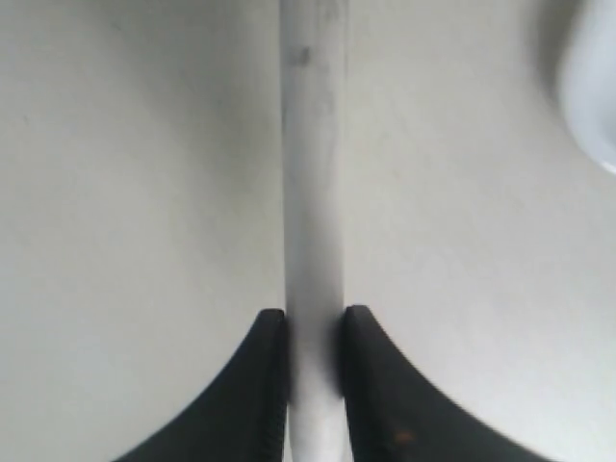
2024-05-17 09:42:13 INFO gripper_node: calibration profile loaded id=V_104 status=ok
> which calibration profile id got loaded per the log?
V_104
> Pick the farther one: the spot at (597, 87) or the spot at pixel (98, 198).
the spot at pixel (98, 198)
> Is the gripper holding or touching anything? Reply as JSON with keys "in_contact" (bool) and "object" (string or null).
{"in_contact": true, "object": "long pale grey stick"}
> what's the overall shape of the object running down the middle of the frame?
long, thin and straight
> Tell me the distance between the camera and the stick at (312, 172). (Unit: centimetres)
around 10.0 cm
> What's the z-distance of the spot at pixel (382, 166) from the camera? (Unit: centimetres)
around 14.9 cm
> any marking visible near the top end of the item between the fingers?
Yes, there's a small dark spot on it near the top of the frame.
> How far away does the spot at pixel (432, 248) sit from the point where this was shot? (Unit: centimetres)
around 15.8 cm
